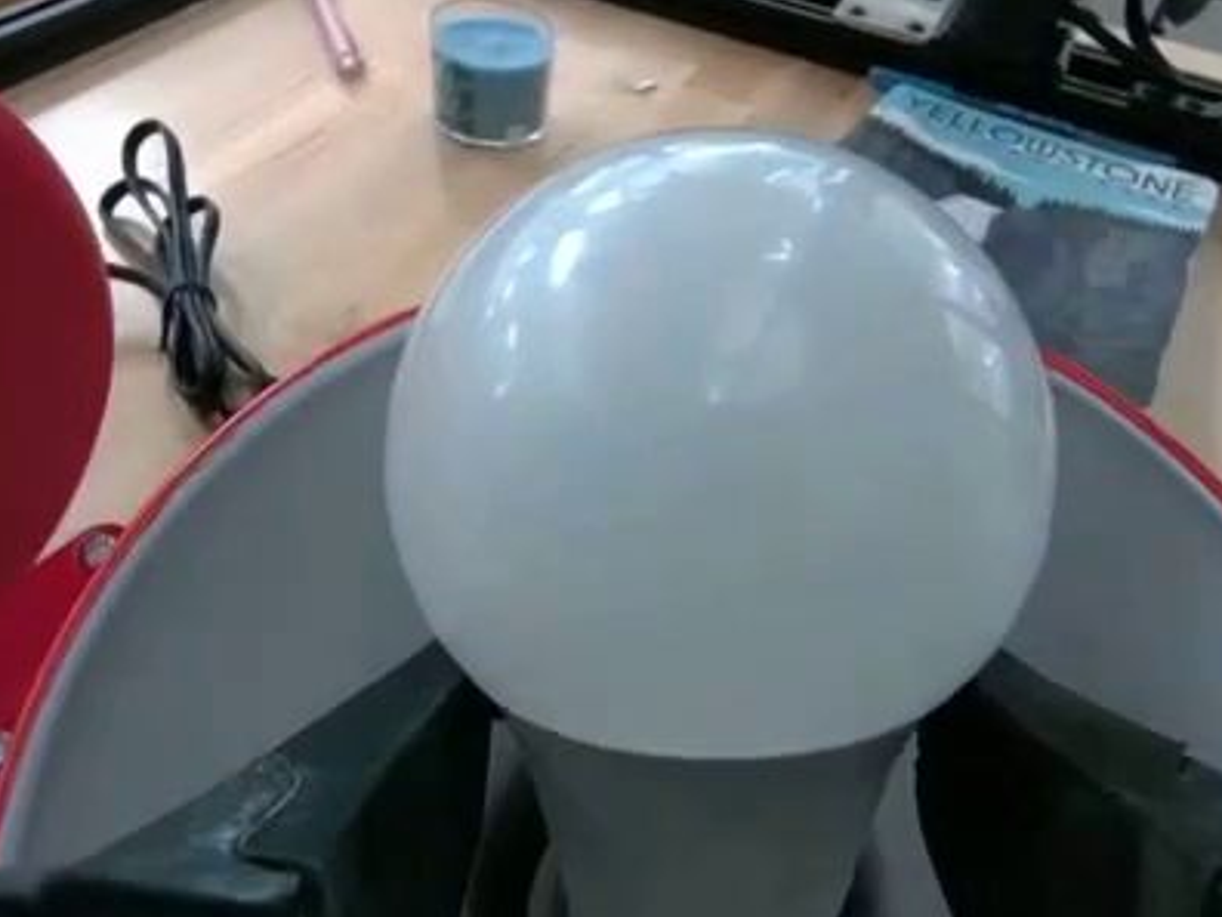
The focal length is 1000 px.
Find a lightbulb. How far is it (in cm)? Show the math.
Location: (720, 470)
Endpoints: (387, 438), (933, 706)
Apparent span = sqrt((933 - 387)^2 + (706 - 438)^2) = 608 px
True span: about 4.4 cm
Depth = focal length * true span / apparent span = 1000 * 4.4 / 608 = 7.2 cm
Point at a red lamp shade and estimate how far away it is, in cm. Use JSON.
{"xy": [1167, 588], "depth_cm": 11.6}
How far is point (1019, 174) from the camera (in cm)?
35.8
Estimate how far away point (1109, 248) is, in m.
0.332
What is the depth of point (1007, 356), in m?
0.070
